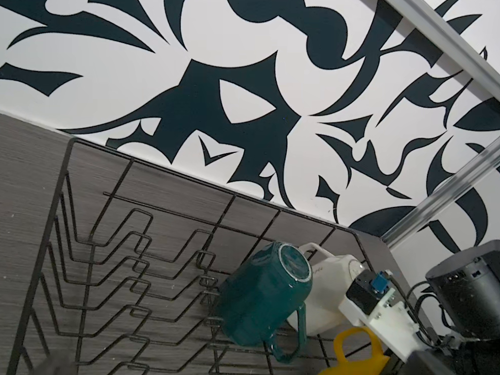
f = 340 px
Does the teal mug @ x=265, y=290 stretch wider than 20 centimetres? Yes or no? no
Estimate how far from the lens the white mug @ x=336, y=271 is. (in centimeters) ~44.4 centimetres
